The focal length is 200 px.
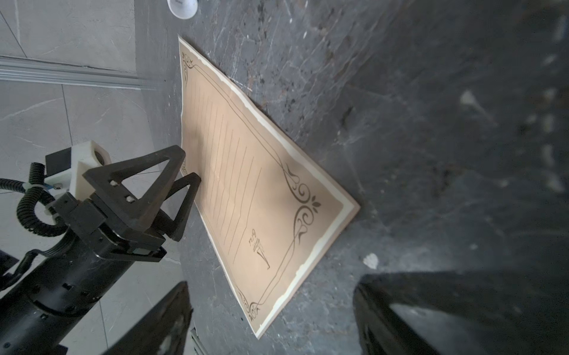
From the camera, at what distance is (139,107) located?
636 mm

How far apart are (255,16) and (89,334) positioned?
682mm

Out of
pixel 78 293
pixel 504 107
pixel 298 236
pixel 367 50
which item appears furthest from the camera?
pixel 78 293

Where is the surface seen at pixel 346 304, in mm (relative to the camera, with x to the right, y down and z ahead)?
(39, 61, 102)

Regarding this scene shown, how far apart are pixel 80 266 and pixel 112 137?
54.5 centimetres

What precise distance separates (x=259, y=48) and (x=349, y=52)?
0.065 m

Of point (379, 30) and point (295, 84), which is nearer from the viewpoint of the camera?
point (379, 30)

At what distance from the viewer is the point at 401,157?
0.235ft

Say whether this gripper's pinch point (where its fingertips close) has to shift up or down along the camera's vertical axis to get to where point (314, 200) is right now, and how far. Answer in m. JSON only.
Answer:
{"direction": "up", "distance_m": 0.039}

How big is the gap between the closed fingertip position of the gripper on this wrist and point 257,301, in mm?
107

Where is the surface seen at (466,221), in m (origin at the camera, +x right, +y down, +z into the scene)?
(0.059, 0.013, 0.061)

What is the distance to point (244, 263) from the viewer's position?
7.50 inches

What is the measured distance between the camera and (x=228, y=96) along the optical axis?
0.539 ft

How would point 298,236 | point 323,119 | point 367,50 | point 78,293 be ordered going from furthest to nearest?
point 78,293 > point 298,236 > point 323,119 > point 367,50

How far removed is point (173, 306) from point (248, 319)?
155 mm

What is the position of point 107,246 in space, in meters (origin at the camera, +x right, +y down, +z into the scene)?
(-0.124, 0.049, 0.150)

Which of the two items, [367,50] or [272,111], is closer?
[367,50]

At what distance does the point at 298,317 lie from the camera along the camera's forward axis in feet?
0.451

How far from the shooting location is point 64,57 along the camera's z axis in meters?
0.521

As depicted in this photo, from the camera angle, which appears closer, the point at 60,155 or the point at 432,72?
the point at 432,72

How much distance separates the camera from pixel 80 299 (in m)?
0.166

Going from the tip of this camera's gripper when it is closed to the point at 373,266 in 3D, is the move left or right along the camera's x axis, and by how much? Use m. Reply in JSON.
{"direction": "right", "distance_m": 0.046}

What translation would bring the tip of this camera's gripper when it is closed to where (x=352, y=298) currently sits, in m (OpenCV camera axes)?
(0.041, 0.006, 0.005)

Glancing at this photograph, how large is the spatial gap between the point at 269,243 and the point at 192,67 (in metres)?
0.194

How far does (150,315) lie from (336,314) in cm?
9.0

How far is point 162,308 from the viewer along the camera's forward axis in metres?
0.076

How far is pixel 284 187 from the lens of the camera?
0.414 ft
